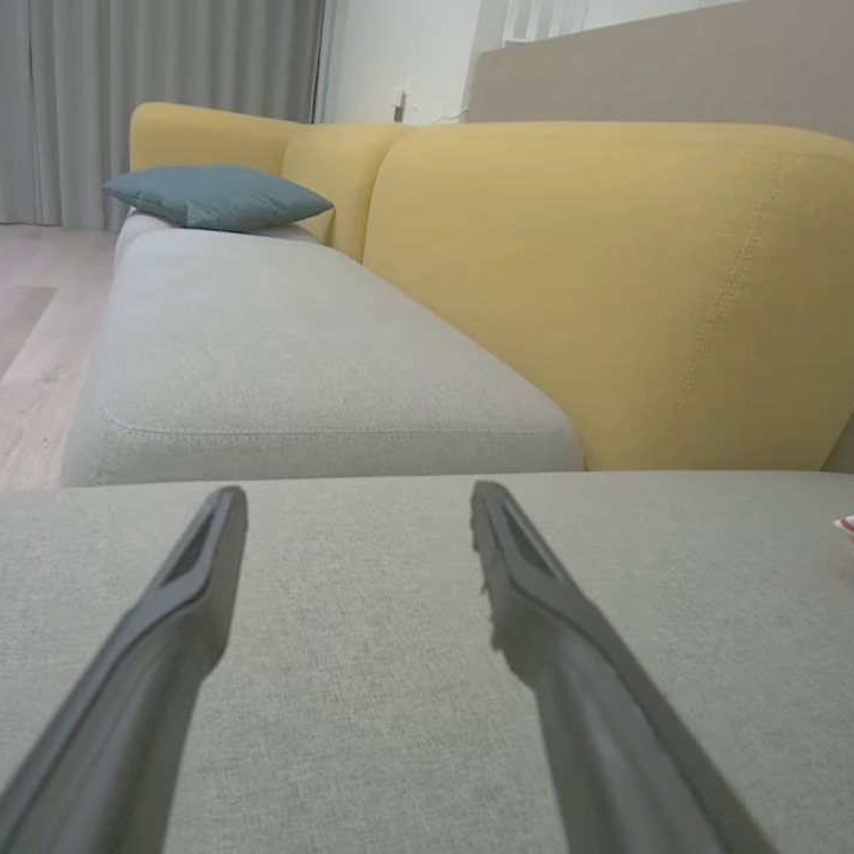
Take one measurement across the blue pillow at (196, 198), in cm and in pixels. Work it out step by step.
Real size ≈ 58.2 cm
Edge pixels: (118, 198), (324, 198)
Size in pixels = 324 − 118 = 206 px
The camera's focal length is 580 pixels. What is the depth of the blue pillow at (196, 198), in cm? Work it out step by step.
Distance from the camera = focal length × real size ÷ size in pixels = 580 × 58.2 ÷ 206 = 163.9 cm
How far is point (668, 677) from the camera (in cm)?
26.0
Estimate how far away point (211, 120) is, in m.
2.48
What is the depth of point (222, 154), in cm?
249.5
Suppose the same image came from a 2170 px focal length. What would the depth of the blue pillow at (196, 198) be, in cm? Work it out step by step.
Distance from the camera = focal length × real size ÷ size in pixels = 2170 × 58.2 ÷ 206 = 613.1 cm
